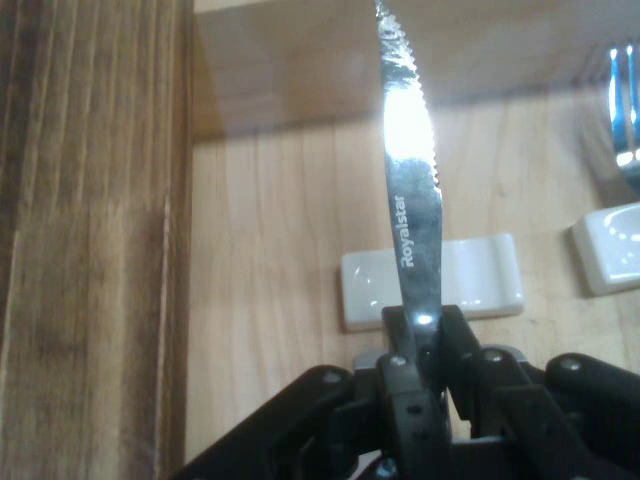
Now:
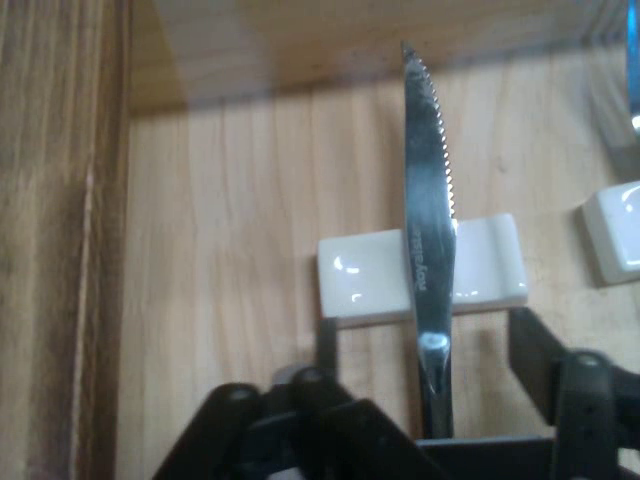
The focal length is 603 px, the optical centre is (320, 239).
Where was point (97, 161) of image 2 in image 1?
[171, 192]
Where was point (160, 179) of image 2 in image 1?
[201, 200]
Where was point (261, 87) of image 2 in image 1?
[290, 120]
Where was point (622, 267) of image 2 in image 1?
[606, 280]
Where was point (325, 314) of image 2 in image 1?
[348, 318]
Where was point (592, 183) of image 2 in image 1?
[581, 208]
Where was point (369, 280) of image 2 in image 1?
[384, 289]
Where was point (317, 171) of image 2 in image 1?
[339, 194]
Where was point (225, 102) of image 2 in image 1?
[258, 132]
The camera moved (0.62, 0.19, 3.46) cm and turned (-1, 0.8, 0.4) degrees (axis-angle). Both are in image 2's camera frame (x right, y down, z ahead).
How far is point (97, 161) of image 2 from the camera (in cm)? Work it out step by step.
Match in image 1: (171, 192)
Lens distortion: small
Corrected for the turn = (171, 192) rotated by (1, -0.8, -0.4) degrees = (161, 182)
Shift in x = 161 - 97 = 64 px
Pixels from centre = 161 - 320 = -159 px
Depth = (focal length * move right - pixels from centre * move ahead) / shift = (603 * 0.62 - (-159) * 3.46) / 64 = (373.86 - (-550.14)) / 64 = 924 / 64 = 14.4 cm
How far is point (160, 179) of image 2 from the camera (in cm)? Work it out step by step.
Match in image 1: (201, 200)
Lens distortion: small
Corrected for the turn = (201, 200) rotated by (1, -0.8, -0.4) degrees = (192, 190)
Shift in x = 192 - 160 = 32 px
Pixels from centre = 192 - 320 = -128 px
Depth = (focal length * move right - pixels from centre * move ahead) / shift = (603 * 0.62 - (-128) * 3.46) / 32 = (373.86 - (-442.88)) / 32 = 816.74 / 32 = 25.5 cm
